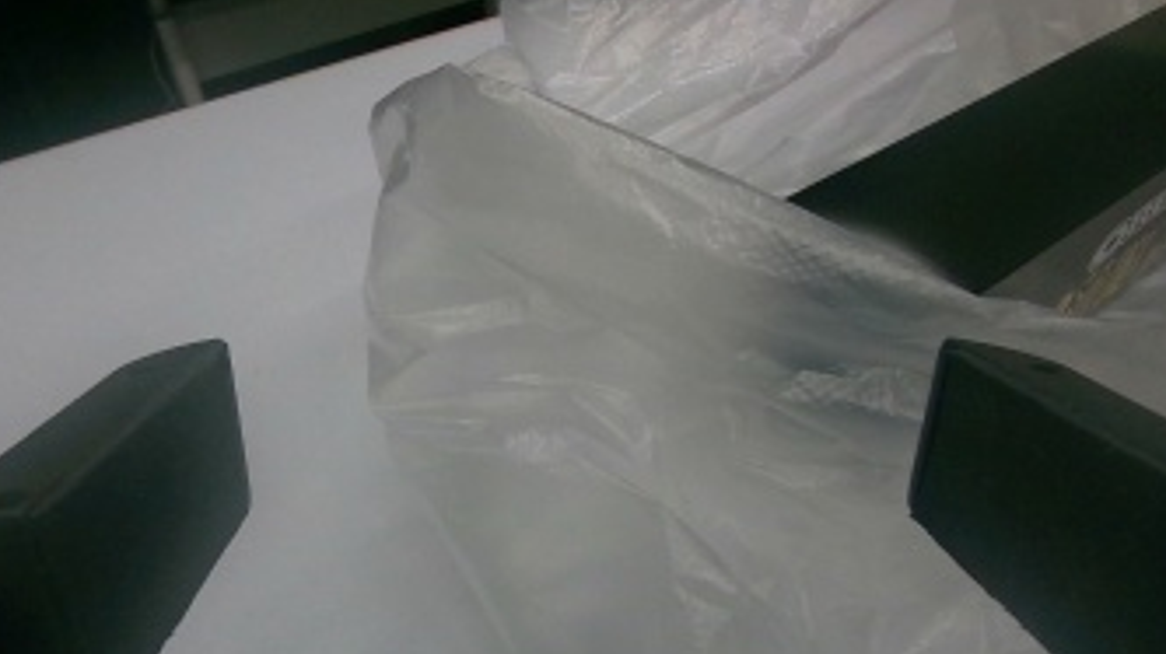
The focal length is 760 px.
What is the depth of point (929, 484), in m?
0.09
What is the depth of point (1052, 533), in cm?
7.4
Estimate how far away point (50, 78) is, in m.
1.56
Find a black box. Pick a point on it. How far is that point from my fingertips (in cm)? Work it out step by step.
Where the fingertips would meet: at (593, 402), depth ≈ 11.2 cm
Black box: at (1069, 176), depth ≈ 18.0 cm
Ahead = object depth − fingertip depth = 18.0 − 11.2 = 6.8 cm
Right of the fingertips ≈ 12.0 cm
Down from the fingertips ≈ -5.3 cm
Distance = √(ahead² + right² + down²) = √(6.8² + 12.0² + (-5.3)²) = 14.8 cm
